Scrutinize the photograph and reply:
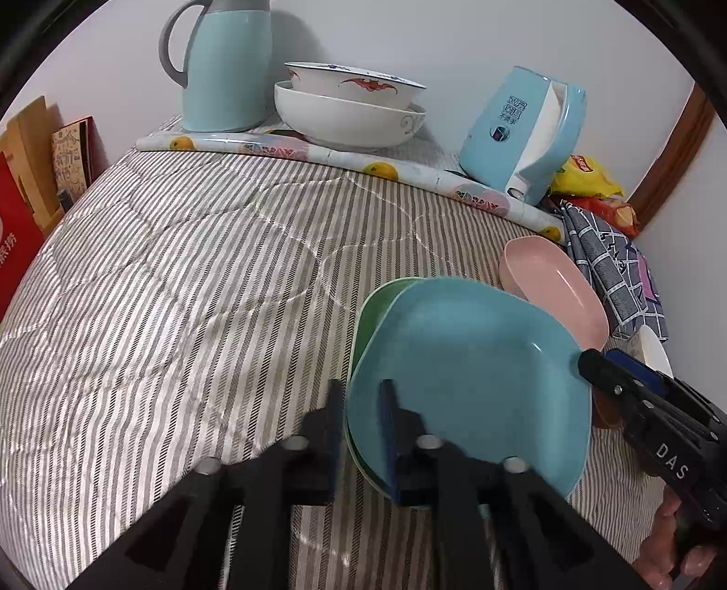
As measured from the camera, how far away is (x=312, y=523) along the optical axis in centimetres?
11.0

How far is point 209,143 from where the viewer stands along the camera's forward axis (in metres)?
0.264

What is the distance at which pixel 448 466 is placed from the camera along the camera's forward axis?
0.063 m

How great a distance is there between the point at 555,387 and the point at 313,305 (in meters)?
0.173

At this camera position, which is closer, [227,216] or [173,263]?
[173,263]

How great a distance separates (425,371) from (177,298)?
17.2 centimetres

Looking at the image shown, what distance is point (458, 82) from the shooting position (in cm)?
34.8

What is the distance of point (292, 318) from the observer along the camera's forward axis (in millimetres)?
181

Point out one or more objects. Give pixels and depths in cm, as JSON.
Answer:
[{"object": "striped bed cover", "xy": [180, 295], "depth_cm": 16.9}, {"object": "blue plate", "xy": [467, 378], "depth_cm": 16.4}, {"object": "green plate", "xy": [372, 314], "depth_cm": 16.0}]

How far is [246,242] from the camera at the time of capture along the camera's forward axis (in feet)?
0.688

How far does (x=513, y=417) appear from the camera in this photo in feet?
0.490

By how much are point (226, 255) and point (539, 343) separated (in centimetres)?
23.8

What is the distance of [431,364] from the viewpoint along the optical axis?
0.541ft

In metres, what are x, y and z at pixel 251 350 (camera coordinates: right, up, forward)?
(-0.068, -0.033, 0.161)

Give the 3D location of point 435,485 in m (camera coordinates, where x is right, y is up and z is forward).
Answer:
(0.018, -0.048, 0.059)

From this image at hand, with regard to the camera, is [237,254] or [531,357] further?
[237,254]

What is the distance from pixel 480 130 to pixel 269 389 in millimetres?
399
